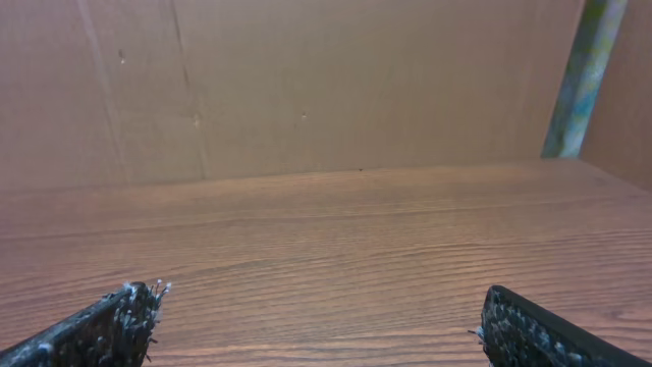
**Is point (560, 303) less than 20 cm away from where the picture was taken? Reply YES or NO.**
NO

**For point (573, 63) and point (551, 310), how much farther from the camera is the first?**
27.1 cm

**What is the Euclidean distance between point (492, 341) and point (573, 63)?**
68.6 cm

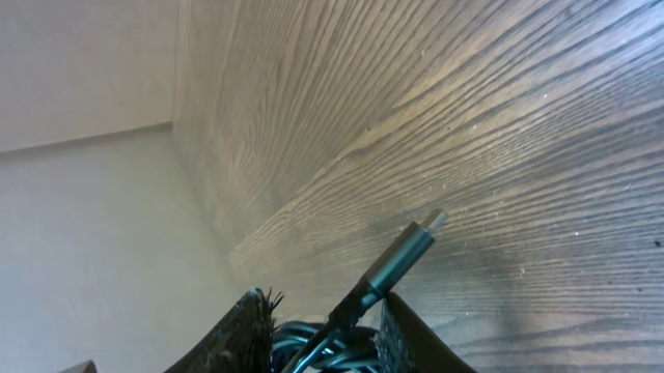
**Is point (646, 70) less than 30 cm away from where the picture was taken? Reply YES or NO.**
YES

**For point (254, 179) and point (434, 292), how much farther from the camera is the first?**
24.6 cm

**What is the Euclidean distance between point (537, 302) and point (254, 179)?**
40.7 cm

